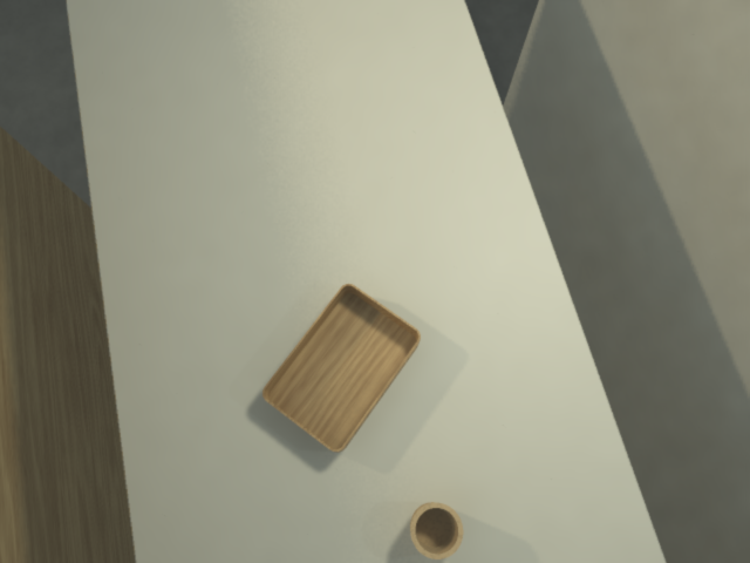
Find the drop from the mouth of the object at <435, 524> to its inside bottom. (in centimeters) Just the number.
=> 4.0
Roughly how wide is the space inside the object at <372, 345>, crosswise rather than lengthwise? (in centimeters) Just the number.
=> 10.1
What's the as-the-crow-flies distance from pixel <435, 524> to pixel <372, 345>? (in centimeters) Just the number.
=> 20.0
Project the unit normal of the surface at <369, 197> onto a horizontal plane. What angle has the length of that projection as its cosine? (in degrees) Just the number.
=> 90
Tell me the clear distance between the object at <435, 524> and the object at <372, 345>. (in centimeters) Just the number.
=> 9.6
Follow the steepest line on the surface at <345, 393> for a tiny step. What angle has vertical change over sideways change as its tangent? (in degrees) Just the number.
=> 0
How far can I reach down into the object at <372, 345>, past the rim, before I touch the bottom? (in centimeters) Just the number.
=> 3.0
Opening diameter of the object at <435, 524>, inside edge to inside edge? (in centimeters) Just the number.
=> 4.2
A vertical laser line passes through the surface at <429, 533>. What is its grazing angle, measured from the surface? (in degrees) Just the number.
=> 90
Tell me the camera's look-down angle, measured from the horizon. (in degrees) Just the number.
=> 73
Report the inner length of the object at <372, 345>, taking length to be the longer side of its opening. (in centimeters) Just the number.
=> 15.3
